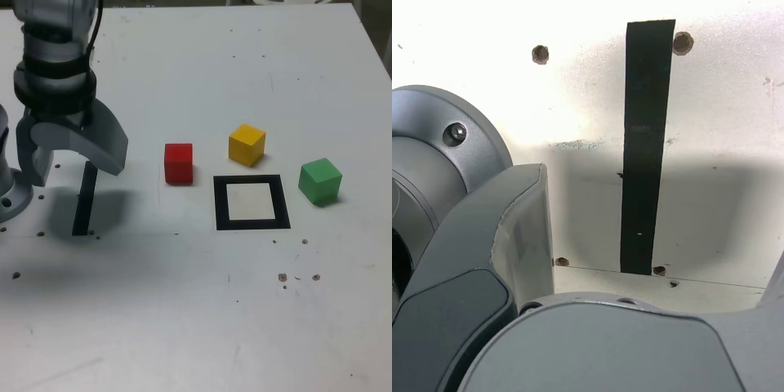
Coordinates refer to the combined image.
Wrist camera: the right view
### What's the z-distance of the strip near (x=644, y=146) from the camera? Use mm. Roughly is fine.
165

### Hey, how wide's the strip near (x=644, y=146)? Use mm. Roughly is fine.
19

